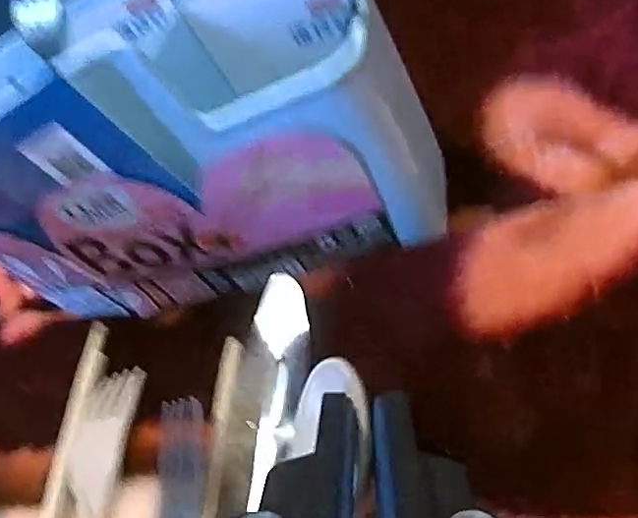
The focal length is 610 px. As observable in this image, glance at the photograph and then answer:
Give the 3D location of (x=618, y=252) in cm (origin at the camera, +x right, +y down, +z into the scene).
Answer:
(8.2, -0.2, 15.1)

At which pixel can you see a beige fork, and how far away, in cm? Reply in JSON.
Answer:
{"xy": [101, 451], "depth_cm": 18.9}

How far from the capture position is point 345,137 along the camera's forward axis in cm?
16.7

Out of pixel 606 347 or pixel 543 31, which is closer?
pixel 606 347

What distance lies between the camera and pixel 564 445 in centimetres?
12.8

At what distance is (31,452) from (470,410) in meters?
0.174

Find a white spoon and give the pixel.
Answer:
(322, 387)

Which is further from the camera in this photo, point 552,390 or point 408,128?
point 408,128

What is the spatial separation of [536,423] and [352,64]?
102mm

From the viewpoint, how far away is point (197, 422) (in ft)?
0.586

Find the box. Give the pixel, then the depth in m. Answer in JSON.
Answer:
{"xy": [180, 127], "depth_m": 0.158}

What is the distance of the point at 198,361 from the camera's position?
206 mm

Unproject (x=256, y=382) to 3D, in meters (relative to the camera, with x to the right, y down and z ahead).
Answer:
(-0.019, 0.037, 0.176)

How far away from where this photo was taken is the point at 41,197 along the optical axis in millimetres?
179

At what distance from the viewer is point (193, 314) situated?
224 mm

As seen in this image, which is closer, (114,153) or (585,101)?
(114,153)

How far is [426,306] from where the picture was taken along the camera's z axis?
0.174 meters

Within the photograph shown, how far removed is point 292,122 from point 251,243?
0.051 m

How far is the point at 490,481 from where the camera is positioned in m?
0.132

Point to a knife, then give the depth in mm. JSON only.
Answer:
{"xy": [283, 333], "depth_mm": 185}

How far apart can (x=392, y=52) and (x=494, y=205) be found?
0.222ft
